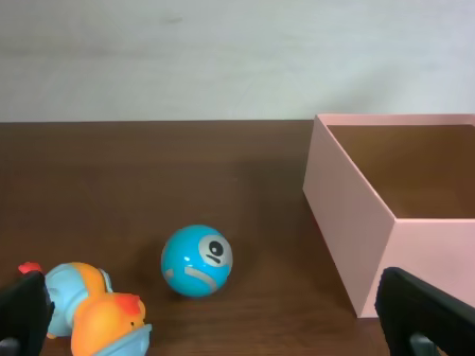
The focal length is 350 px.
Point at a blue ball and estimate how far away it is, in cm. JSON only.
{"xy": [196, 253], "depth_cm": 26.1}
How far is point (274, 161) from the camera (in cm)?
49.6
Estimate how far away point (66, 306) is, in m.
0.230
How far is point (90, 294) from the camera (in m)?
0.235
